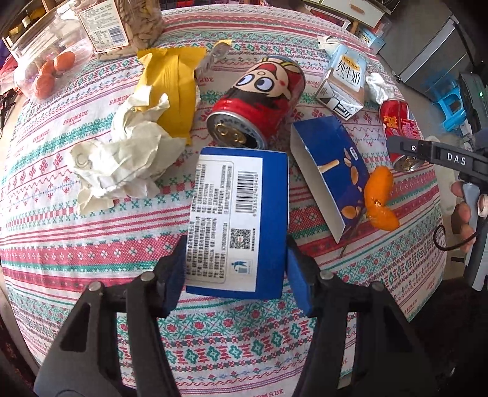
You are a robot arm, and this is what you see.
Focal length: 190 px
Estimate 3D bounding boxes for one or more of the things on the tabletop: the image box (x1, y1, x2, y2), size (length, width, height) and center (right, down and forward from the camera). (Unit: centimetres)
crumpled white paper: [66, 86, 186, 215]; [10.7, 6.3, 4.9]; [-7.9, -2.4, 10.6] cm

